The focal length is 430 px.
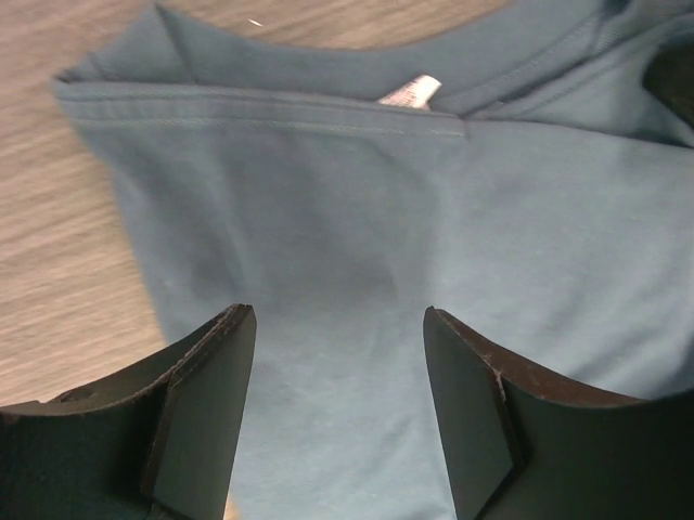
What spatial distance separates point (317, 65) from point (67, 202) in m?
0.101

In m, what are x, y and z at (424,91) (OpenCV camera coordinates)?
(0.028, -0.063, 0.156)

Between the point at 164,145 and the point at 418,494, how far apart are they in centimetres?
19.8

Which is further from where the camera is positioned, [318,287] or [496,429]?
[318,287]

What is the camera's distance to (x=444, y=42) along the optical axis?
151 mm

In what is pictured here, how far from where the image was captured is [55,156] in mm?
145

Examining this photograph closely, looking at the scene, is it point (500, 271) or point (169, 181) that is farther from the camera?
point (500, 271)

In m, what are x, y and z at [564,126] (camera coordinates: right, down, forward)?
(0.085, -0.054, 0.166)

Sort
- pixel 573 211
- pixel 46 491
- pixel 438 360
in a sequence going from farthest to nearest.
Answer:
pixel 573 211 → pixel 438 360 → pixel 46 491

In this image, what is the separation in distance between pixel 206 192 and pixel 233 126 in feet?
0.085

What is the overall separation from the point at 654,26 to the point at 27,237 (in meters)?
0.244

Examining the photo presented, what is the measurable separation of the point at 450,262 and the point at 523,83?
74mm

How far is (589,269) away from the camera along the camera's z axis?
0.620 ft

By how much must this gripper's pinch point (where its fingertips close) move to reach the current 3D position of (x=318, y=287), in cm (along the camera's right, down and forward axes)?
(-0.9, -0.8, 2.5)

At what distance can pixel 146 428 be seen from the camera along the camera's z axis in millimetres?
68

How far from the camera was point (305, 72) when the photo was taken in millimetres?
148

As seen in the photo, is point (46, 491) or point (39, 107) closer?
point (46, 491)

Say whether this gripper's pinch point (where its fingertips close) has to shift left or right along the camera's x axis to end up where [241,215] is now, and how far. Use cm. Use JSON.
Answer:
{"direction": "left", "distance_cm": 3.7}

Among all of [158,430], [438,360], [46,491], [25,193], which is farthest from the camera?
[25,193]

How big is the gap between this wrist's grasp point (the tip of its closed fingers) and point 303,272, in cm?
3.0

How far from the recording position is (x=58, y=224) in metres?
0.153

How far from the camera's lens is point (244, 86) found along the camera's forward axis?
0.147m

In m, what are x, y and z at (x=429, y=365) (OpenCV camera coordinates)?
(0.027, 0.034, 0.140)

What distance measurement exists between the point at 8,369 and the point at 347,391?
0.453 feet

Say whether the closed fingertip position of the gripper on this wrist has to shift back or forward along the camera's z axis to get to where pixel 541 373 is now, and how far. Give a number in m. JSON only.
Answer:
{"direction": "back", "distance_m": 0.062}

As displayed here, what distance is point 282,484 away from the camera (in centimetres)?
20.3

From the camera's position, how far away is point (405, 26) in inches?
5.83
